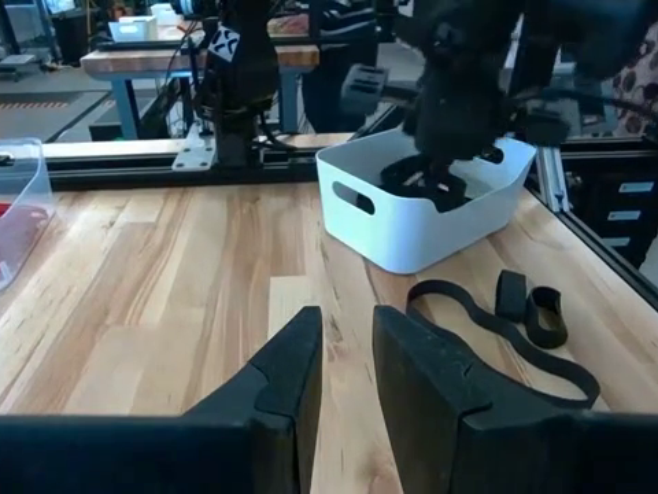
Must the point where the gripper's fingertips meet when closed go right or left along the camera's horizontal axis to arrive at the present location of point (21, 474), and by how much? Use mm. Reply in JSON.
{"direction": "left", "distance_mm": 31}

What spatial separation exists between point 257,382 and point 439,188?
14.79 inches

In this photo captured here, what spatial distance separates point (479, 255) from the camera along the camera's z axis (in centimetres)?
43.4

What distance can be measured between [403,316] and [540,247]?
0.398 metres

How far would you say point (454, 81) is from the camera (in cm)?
32.7

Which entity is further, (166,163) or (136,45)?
(136,45)

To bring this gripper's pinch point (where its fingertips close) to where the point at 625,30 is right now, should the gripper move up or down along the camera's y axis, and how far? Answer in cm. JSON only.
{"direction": "up", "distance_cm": 14.1}

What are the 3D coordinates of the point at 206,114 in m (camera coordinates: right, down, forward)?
(-0.150, -0.161, 0.536)

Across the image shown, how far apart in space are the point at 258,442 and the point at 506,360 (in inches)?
12.70

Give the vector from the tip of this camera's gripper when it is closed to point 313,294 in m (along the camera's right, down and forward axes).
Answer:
(-0.020, 0.021, 0.274)

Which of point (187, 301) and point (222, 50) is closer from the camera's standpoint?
point (187, 301)

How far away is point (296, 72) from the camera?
60.26 inches

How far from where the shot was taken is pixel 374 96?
367 millimetres

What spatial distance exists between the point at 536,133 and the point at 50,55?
6.182 m

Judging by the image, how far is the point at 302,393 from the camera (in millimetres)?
64

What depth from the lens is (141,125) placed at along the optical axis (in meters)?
1.622

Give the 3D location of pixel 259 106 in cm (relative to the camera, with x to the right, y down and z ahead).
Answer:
(-8.5, -17.2, 54.2)

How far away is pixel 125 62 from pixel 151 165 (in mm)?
1021

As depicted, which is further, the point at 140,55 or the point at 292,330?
the point at 140,55

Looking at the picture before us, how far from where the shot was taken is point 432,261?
414 mm

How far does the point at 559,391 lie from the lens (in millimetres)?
297

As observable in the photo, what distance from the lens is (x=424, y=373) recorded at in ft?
0.234

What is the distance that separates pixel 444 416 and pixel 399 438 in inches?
0.94

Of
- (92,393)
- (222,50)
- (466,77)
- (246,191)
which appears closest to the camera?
(92,393)

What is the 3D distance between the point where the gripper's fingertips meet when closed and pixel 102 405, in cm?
24.8

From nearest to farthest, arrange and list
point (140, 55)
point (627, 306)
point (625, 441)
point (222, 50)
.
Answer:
point (625, 441)
point (627, 306)
point (222, 50)
point (140, 55)

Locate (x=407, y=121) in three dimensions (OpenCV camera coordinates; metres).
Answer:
(0.066, -0.106, 0.380)
